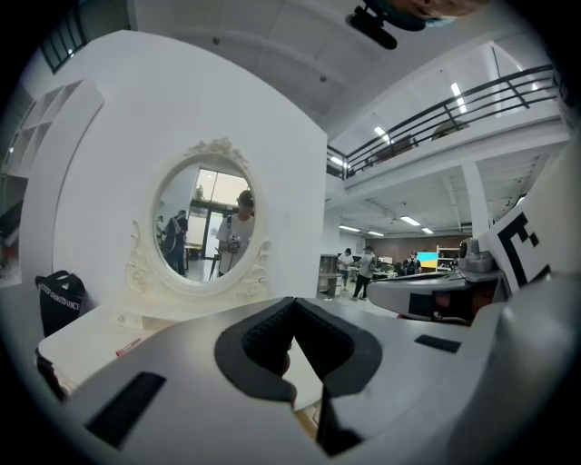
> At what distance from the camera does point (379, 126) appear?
3.06 metres.
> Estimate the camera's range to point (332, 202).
3.23 metres.
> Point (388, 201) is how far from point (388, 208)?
0.50 metres.
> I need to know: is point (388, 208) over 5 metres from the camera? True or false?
False.
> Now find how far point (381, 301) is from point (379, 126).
5.04 metres.
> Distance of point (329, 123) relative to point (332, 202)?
2.64 metres.
